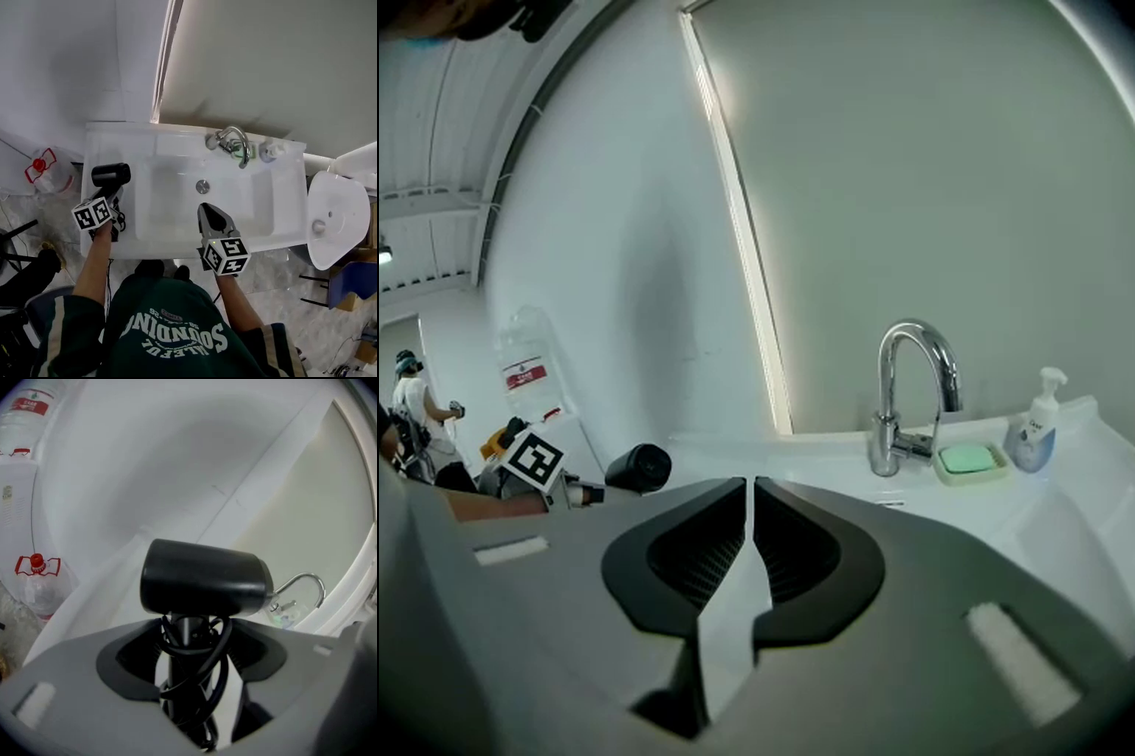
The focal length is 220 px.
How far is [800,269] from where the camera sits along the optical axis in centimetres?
46.5

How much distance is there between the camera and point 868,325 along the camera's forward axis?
17.42 inches

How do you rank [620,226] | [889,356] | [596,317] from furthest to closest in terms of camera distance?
[596,317]
[620,226]
[889,356]

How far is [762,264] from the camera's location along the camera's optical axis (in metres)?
0.497

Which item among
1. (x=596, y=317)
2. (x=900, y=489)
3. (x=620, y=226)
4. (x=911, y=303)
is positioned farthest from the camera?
(x=596, y=317)

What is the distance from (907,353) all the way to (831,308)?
7.38 inches

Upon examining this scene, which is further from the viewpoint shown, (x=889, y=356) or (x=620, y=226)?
(x=620, y=226)

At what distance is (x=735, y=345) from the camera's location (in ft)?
1.473

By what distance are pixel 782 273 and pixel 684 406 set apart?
0.411 meters

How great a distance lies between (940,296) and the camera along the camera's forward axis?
35.9 cm

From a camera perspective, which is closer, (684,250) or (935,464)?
(935,464)

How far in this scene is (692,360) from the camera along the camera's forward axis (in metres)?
0.505

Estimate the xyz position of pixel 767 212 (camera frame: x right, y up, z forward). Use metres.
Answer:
(0.028, 0.388, 0.448)

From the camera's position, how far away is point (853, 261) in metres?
0.414

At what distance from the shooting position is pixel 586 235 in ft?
1.757

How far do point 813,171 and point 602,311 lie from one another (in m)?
0.689

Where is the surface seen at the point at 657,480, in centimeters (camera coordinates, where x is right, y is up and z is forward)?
(-14.3, -14.9, 28.9)

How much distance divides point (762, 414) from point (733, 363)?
5.41 inches

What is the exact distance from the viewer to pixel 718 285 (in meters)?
0.423

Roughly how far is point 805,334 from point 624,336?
19.80 inches

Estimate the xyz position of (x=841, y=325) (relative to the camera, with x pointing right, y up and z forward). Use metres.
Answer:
(0.187, 0.115, 0.467)

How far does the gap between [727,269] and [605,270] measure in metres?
0.414
